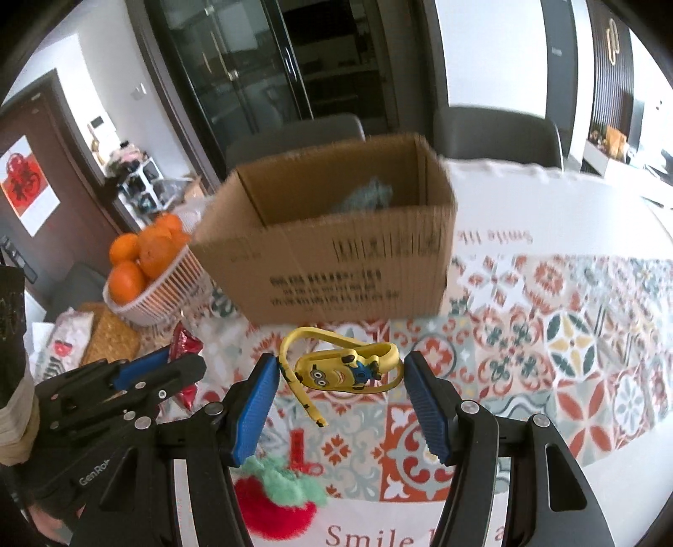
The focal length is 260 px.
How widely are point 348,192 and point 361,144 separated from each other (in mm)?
67

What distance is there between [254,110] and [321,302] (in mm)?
1495

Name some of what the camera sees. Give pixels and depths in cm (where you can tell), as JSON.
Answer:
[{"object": "small red tag", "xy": [301, 455], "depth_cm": 21.9}, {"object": "yellow minion band", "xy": [341, 370]}, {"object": "patterned tablecloth", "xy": [568, 358]}]

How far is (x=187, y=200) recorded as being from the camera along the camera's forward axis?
1423 mm

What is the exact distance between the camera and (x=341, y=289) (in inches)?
9.62

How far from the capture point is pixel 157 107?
100.6 centimetres

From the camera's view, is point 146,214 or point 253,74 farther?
point 146,214

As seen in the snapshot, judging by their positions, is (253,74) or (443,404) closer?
(443,404)

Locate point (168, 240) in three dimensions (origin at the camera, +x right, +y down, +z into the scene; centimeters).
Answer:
(-26.8, -7.8, 33.5)

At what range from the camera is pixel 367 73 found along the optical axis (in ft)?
7.18

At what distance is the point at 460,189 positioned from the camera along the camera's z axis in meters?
0.42

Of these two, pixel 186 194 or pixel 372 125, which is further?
pixel 372 125

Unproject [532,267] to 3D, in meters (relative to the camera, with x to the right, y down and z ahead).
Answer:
(0.267, -0.031, 0.288)

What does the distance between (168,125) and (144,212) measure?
66.1 centimetres

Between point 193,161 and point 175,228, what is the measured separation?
1328 millimetres

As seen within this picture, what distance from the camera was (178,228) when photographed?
1.478 ft

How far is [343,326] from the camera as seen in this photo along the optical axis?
30.0 cm

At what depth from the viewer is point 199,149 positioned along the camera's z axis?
134.2 cm
